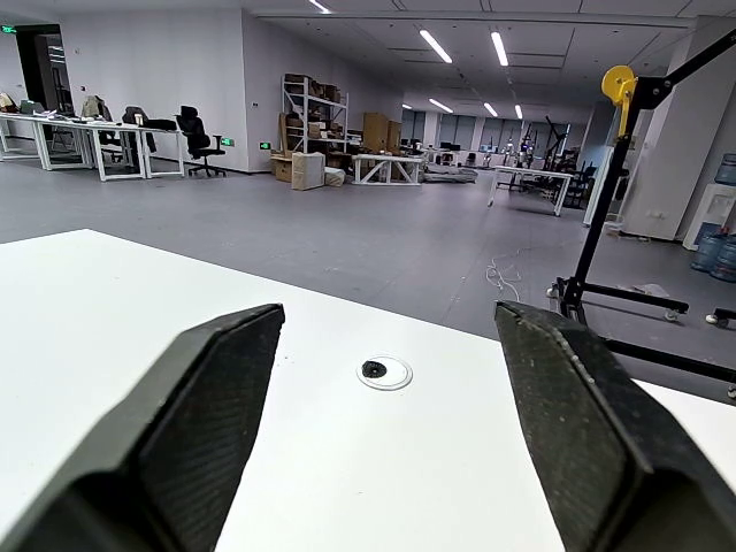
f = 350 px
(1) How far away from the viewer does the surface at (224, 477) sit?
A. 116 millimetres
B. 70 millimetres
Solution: B
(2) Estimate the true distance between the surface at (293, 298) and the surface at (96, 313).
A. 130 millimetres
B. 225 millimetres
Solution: B
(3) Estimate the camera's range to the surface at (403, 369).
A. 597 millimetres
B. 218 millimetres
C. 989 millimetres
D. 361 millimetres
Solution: D
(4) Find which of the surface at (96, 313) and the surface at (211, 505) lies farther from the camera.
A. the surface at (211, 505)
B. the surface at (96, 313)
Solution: B
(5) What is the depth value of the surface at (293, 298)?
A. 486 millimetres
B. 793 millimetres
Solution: A
